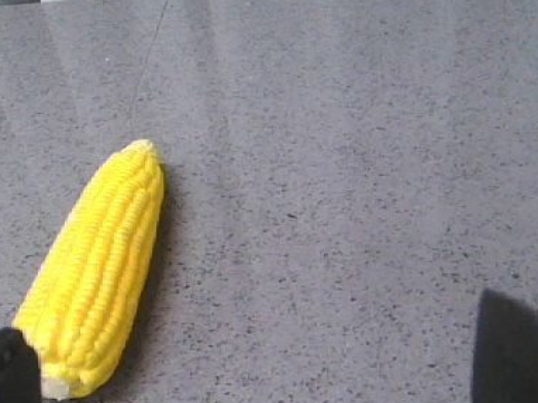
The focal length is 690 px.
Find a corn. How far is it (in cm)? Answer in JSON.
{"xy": [75, 317], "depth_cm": 30.5}
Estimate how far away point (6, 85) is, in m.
0.584
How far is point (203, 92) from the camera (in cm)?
53.9
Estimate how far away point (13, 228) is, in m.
0.429
